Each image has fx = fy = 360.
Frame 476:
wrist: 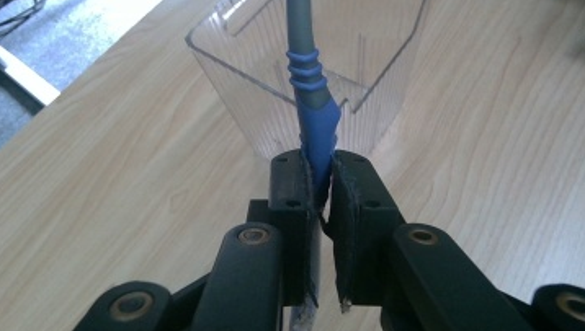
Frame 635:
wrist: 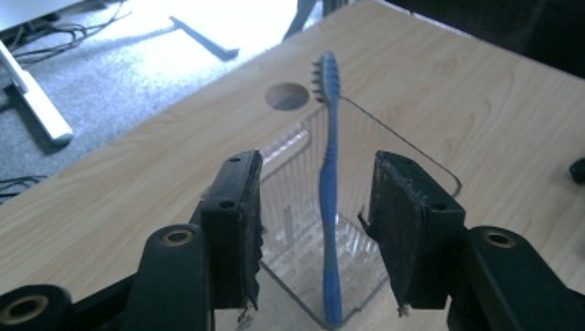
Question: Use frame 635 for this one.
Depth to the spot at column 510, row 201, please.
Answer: About 307 mm.

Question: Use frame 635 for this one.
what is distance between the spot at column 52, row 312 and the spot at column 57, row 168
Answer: About 1331 mm.

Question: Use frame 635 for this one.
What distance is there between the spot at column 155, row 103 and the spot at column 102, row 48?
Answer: About 516 mm.

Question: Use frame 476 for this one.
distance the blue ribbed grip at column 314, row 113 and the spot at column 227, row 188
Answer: About 188 mm.

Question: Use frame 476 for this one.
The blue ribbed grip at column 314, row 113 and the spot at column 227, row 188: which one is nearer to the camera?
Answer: The blue ribbed grip at column 314, row 113.

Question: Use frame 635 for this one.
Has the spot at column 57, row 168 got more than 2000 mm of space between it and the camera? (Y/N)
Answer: N.

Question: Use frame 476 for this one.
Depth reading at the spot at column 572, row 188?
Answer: About 232 mm.

